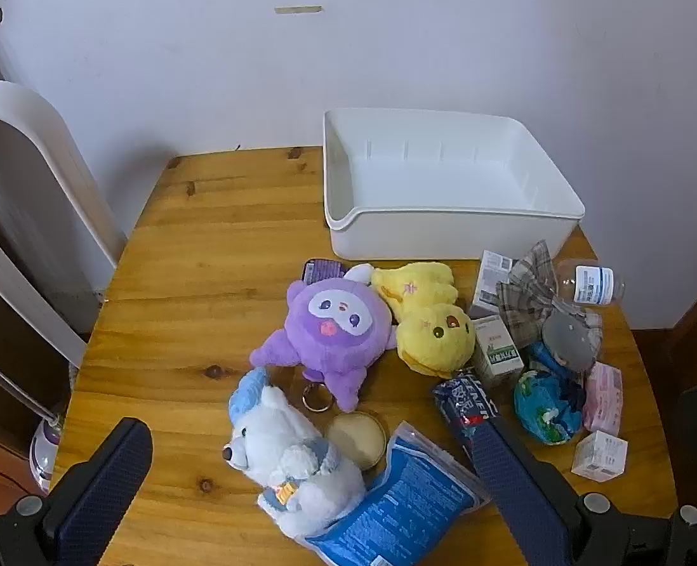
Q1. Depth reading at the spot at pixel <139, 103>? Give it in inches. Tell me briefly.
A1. Roughly 21.3 inches.

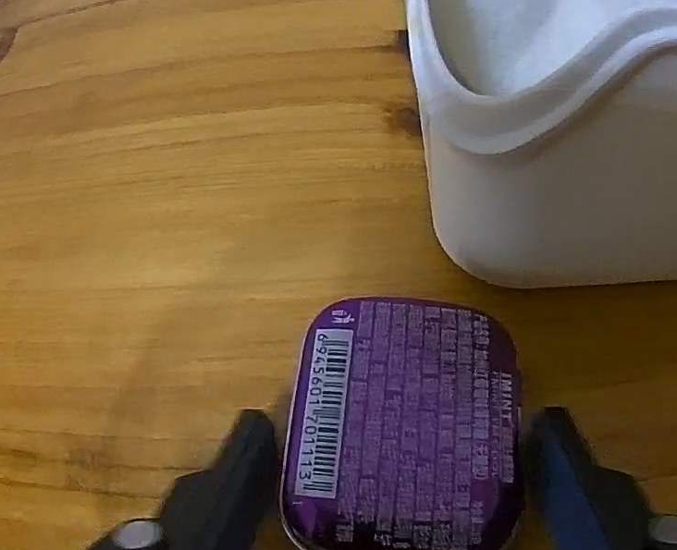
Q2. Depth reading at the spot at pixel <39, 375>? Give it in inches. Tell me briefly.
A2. Roughly 5.6 inches.

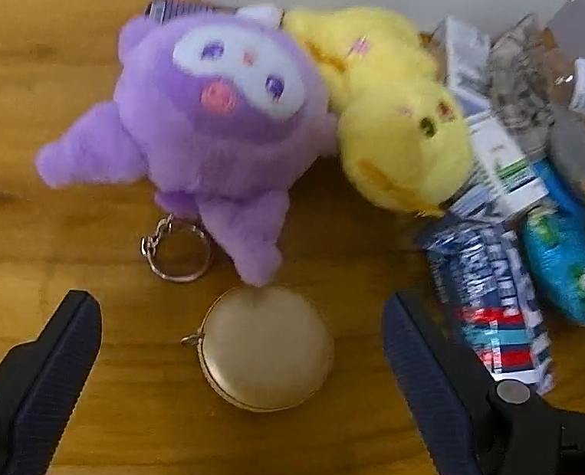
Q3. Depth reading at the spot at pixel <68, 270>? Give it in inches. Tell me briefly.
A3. Roughly 7.4 inches.

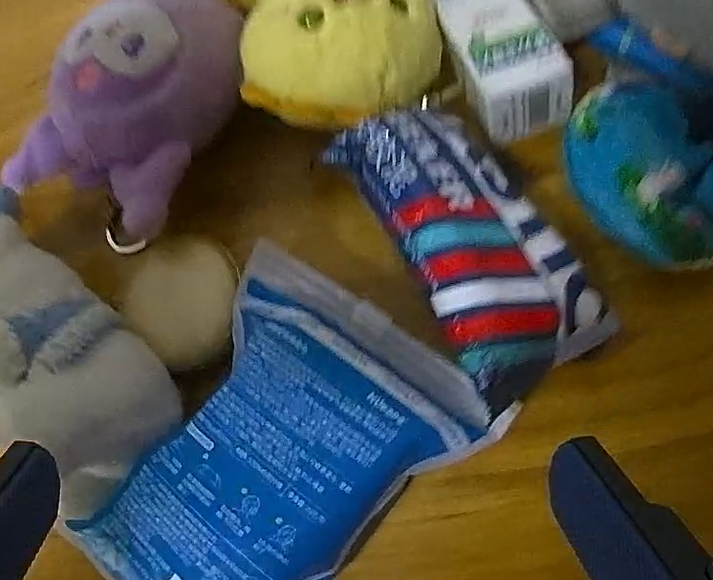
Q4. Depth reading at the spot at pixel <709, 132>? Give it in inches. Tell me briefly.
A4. Roughly 6.9 inches.

